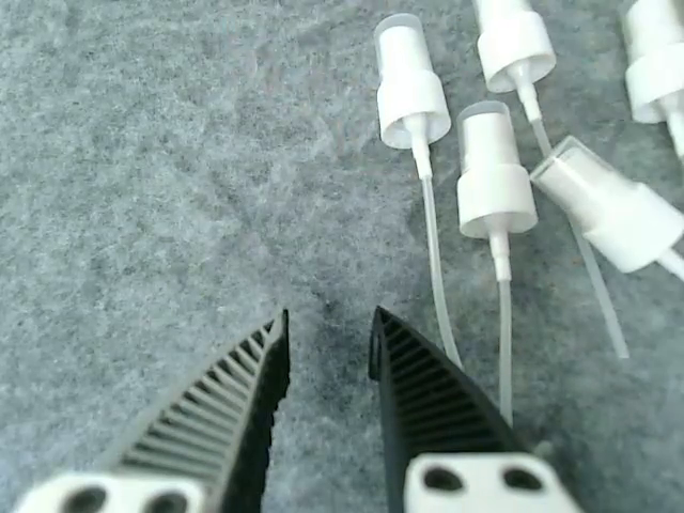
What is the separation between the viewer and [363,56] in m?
0.175

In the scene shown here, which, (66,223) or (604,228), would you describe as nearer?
(604,228)

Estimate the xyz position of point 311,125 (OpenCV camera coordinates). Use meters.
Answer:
(-0.010, -0.047, 0.168)

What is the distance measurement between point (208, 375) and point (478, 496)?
58 millimetres

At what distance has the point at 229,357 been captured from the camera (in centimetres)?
10.8

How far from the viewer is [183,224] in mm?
160

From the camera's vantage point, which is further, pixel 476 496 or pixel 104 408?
pixel 104 408

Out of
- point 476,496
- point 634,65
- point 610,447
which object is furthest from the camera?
point 634,65

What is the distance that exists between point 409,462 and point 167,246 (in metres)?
0.110

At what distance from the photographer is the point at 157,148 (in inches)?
6.67

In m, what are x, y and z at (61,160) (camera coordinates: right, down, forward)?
(-0.099, -0.035, 0.171)

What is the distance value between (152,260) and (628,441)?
0.151 metres

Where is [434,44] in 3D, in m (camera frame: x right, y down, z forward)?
(0.034, -0.078, 0.175)

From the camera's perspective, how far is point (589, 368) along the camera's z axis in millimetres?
139

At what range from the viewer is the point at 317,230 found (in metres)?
0.156

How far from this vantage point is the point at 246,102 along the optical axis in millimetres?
173

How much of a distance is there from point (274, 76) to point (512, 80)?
0.274 feet

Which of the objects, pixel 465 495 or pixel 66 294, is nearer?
pixel 465 495

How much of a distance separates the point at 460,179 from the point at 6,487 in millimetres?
163

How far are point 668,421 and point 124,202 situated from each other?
0.586 ft

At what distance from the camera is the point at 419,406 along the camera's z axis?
9.6cm

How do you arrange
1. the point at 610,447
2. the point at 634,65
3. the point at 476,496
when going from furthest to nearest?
the point at 634,65 → the point at 610,447 → the point at 476,496

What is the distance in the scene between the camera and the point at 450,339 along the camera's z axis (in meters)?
0.140
